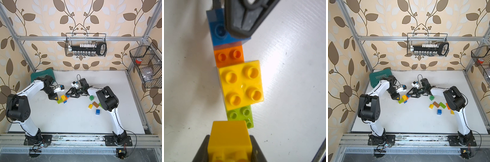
pixel (318, 32) compared to the orange brick at (228, 54), nearer: the orange brick at (228, 54)
distance camera to pixel (193, 141): 165 mm
estimated depth of the square yellow top brick at (242, 82): 96 mm
farther from viewpoint pixel (240, 140) vs the lime-green brick at (242, 115): the lime-green brick at (242, 115)
nearest to cam (pixel (167, 25)|pixel (215, 128)): pixel (215, 128)
